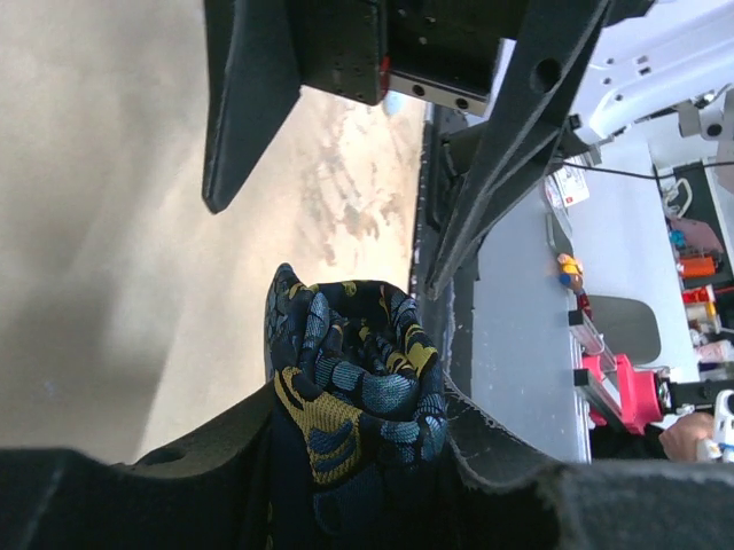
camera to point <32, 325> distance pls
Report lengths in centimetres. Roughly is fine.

Roughly 19 cm from the viewpoint.

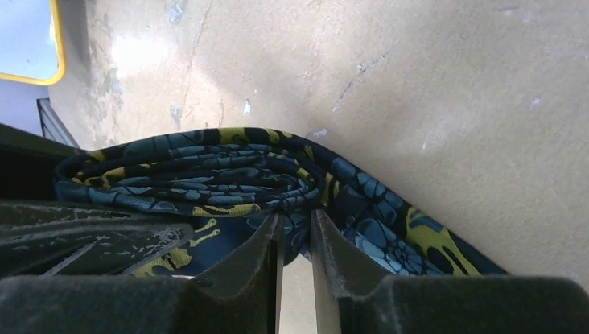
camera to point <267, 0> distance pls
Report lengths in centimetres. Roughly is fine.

Roughly 17 cm from the viewpoint.

